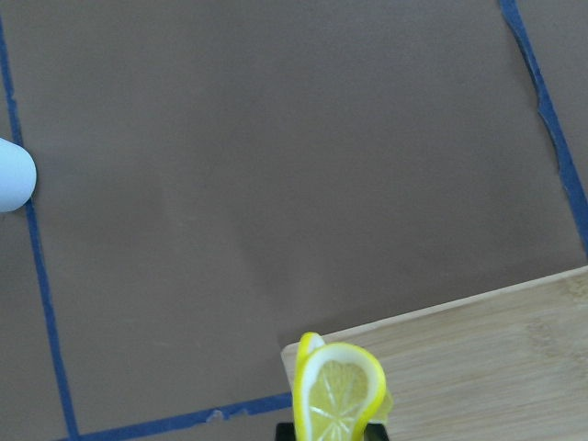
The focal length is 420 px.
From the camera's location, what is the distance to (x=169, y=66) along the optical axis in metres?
0.336

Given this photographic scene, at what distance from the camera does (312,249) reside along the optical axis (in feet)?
0.991

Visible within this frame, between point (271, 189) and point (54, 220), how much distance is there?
18.8cm

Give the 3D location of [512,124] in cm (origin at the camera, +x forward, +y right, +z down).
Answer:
(27.6, 14.1, -6.2)

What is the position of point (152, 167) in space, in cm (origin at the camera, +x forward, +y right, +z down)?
(33.4, -11.2, -4.1)

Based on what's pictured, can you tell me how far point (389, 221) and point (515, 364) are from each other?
0.117m

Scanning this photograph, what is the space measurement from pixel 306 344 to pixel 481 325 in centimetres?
14.1

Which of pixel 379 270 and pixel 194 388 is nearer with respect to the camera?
pixel 379 270

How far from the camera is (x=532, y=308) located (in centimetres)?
26.0

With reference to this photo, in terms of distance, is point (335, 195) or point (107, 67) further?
point (107, 67)

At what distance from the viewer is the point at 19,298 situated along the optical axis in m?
0.355

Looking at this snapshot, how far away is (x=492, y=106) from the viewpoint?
27.9cm

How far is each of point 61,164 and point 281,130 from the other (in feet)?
0.626

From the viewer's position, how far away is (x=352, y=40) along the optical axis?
30.3 cm

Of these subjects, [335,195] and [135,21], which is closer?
[335,195]

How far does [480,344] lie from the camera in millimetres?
265

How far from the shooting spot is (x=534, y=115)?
273 mm

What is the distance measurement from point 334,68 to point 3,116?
0.292m

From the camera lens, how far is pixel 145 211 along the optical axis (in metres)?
0.334

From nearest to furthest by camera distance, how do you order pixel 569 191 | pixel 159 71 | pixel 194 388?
pixel 569 191
pixel 194 388
pixel 159 71

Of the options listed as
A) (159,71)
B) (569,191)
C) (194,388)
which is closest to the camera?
(569,191)

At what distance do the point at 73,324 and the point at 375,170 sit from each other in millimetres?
267

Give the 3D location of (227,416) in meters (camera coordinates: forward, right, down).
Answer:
(0.309, -0.049, 0.144)
